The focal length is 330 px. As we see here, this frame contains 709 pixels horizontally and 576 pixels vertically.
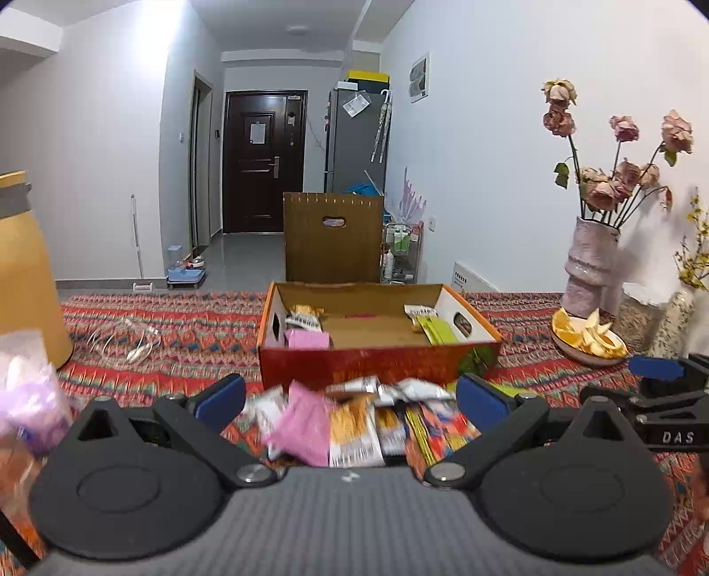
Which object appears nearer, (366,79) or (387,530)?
(387,530)

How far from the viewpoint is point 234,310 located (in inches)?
24.31

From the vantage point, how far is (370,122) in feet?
9.148

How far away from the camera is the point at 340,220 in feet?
4.155

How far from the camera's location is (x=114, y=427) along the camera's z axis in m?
0.066

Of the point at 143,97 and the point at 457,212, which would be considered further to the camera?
the point at 143,97

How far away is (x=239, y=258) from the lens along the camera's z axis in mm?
3454

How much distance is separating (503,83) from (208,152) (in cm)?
364.8

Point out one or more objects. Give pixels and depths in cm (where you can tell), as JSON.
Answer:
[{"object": "cardboard box", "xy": [377, 363], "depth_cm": 40.4}, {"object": "desk", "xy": [177, 328], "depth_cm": 53.0}, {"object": "green pack", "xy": [438, 330], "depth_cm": 53.5}, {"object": "pink pack", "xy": [307, 340]}]

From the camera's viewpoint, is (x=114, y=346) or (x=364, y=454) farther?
(x=114, y=346)

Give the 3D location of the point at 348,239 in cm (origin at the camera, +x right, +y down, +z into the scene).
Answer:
(-1.7, -21.7, 127.5)

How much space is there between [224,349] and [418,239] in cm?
183.1

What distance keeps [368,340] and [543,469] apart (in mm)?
496

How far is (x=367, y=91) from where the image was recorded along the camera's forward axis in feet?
8.903

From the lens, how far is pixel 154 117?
2.036 metres

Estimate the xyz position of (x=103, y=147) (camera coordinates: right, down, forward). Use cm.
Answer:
(-210.2, -125.0, 200.5)

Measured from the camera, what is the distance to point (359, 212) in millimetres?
1275

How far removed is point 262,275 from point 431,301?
2.566 metres
